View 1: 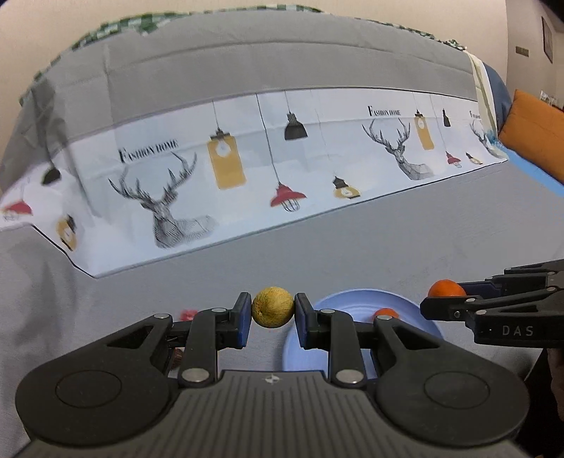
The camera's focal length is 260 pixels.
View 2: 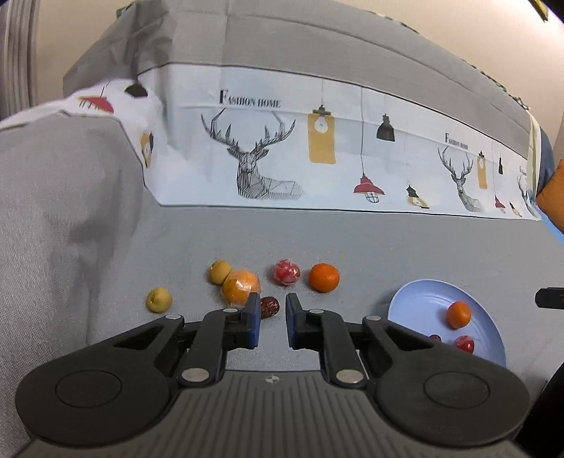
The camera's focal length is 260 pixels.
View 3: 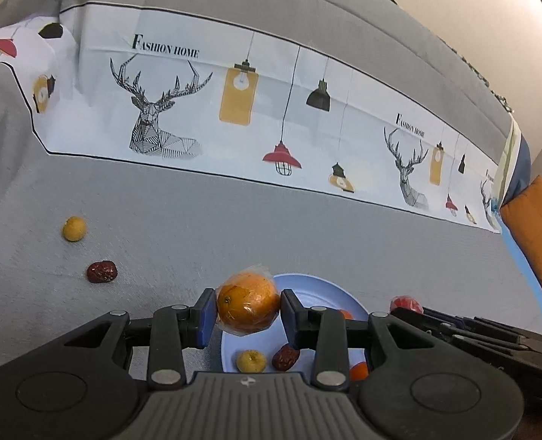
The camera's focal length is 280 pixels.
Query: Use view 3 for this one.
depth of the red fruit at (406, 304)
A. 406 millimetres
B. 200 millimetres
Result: B.
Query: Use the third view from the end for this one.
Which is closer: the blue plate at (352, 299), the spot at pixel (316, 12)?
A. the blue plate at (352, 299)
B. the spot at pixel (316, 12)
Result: A.
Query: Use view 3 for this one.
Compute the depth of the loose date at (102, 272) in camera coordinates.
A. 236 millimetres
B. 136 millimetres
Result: A.
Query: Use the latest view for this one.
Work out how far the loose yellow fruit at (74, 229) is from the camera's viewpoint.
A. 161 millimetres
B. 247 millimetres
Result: B.
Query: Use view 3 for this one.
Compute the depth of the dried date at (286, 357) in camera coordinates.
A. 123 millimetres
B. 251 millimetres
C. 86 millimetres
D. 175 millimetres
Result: B.
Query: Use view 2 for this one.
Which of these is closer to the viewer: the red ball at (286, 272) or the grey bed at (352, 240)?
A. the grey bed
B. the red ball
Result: B.
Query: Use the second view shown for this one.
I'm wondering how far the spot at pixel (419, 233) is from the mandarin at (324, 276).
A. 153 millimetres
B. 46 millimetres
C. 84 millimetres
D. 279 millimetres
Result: D.
